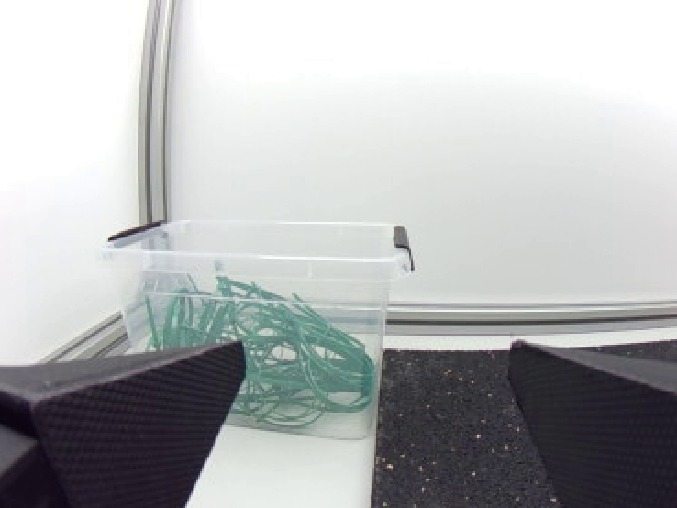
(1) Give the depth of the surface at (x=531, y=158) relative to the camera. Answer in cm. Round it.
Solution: The camera is 57 cm from the surface at (x=531, y=158).
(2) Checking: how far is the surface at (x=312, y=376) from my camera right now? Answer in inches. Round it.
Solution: Around 13 in.
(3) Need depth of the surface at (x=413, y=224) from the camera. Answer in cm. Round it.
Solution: It's 62 cm away.
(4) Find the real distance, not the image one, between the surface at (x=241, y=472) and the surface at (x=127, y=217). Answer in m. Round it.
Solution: Close to 0.44 m.
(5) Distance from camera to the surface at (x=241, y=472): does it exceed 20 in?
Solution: No.
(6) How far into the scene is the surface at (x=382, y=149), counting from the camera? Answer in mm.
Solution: Somewhere near 599 mm.
